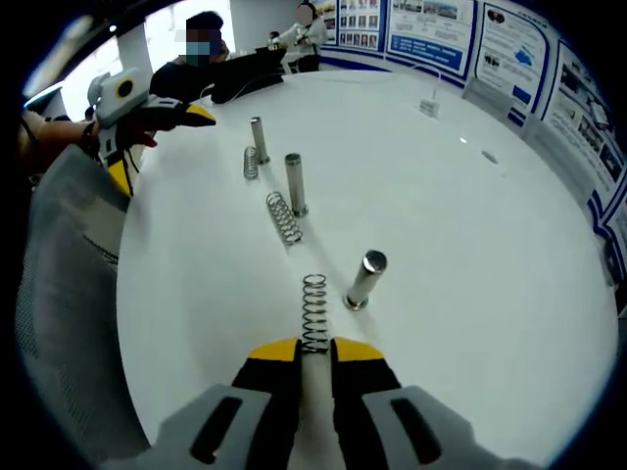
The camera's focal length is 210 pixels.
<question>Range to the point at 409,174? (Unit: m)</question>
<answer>0.216</answer>
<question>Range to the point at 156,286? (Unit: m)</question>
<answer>0.141</answer>
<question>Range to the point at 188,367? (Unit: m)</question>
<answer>0.107</answer>
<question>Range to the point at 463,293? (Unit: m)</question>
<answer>0.136</answer>
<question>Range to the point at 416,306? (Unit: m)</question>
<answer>0.133</answer>
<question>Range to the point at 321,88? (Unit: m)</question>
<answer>0.426</answer>
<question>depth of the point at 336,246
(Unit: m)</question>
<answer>0.162</answer>
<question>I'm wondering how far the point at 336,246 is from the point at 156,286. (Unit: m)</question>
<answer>0.165</answer>
